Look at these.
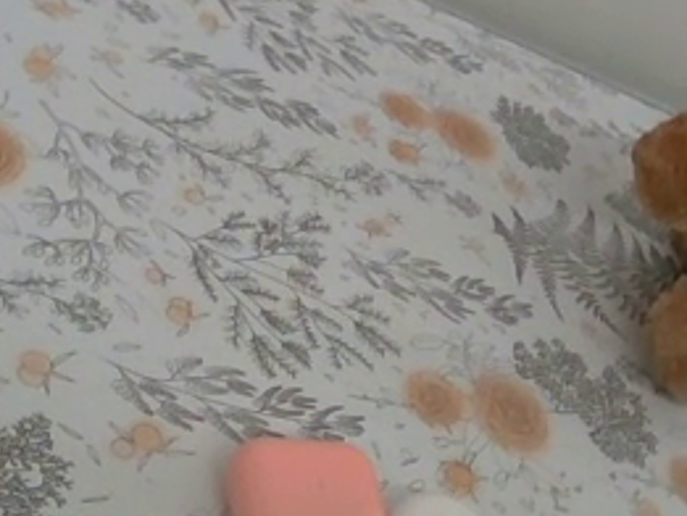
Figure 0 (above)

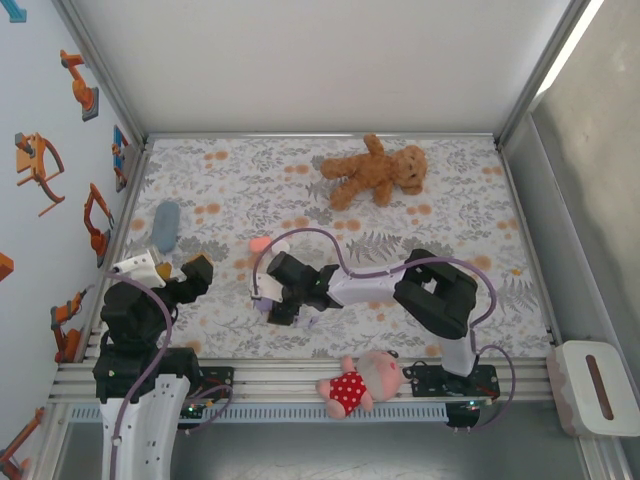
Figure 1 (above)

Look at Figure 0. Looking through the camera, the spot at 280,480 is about 36.8 centimetres away.
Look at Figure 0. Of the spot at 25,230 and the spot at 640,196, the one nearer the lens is the spot at 25,230.
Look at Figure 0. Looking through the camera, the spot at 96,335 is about 39.3 centimetres away.
